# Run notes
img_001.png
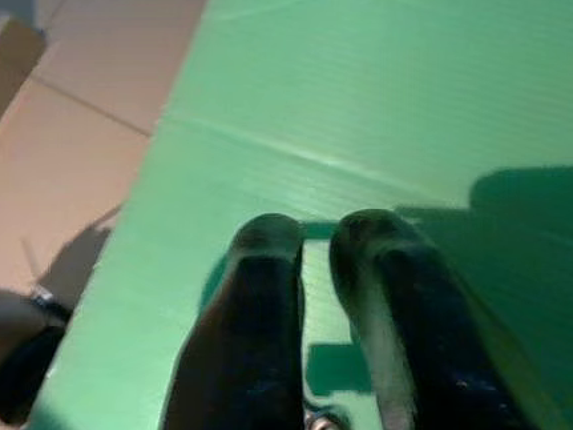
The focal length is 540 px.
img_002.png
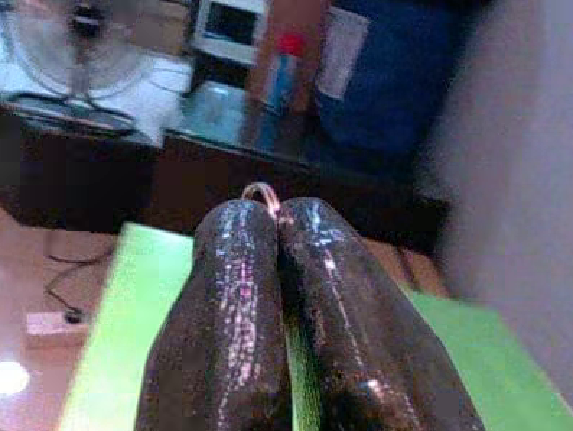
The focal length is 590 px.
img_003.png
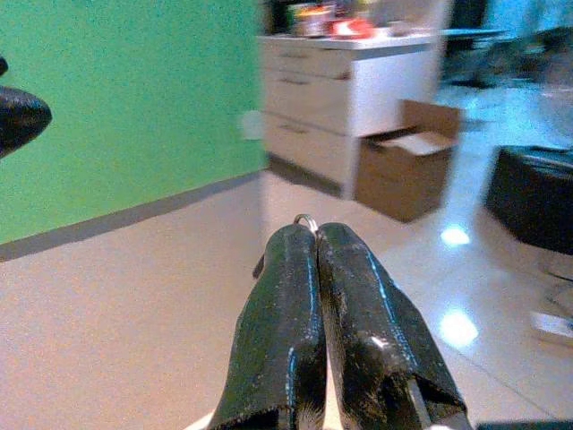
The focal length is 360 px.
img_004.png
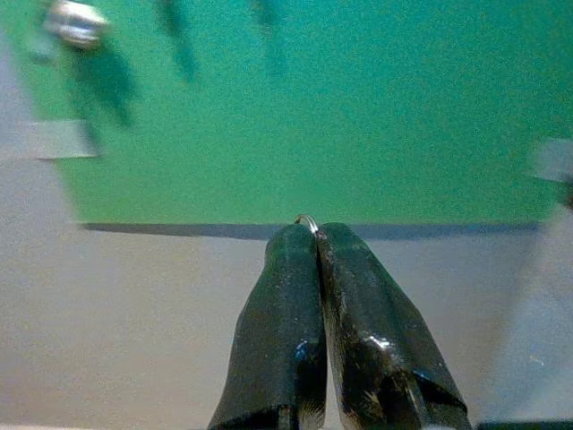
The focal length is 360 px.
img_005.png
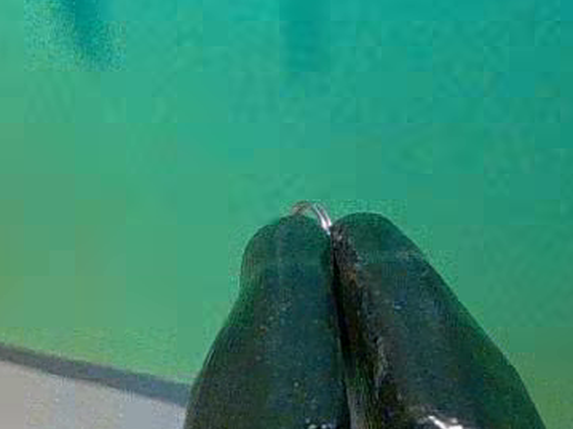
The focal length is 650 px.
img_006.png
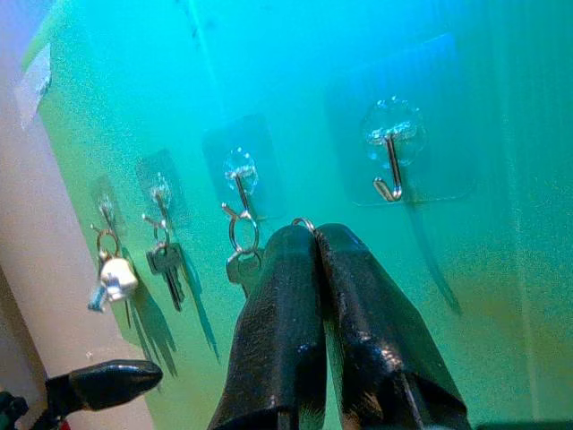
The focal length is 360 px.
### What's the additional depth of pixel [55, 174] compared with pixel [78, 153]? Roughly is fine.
approximately 6 centimetres

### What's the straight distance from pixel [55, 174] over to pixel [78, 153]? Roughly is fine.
approximately 9 centimetres

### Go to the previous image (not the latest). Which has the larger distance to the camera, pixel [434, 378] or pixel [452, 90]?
pixel [452, 90]

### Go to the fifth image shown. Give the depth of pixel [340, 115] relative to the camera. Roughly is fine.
approximately 23 centimetres

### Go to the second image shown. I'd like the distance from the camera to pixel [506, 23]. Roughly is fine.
approximately 91 centimetres

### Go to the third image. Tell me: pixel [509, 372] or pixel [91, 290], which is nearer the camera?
pixel [91, 290]

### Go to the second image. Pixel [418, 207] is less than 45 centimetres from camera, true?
no

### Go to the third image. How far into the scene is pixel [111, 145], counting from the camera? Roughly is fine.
approximately 48 centimetres

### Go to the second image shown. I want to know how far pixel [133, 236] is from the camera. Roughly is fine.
approximately 59 centimetres

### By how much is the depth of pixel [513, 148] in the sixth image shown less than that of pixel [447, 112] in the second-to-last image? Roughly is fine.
11 centimetres

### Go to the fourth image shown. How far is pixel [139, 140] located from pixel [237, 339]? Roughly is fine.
approximately 40 centimetres

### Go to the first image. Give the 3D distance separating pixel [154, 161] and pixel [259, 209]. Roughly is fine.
approximately 4 centimetres

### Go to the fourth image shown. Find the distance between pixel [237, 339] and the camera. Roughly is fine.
approximately 6 centimetres

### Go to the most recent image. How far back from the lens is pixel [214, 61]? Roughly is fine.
approximately 17 centimetres

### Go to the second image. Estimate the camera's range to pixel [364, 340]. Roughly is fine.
approximately 7 centimetres

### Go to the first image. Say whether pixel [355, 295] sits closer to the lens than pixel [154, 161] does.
yes

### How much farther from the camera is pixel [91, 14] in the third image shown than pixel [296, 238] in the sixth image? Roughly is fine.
34 centimetres

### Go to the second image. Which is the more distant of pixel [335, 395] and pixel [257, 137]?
pixel [257, 137]

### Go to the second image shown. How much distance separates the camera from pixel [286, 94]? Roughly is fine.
approximately 121 centimetres

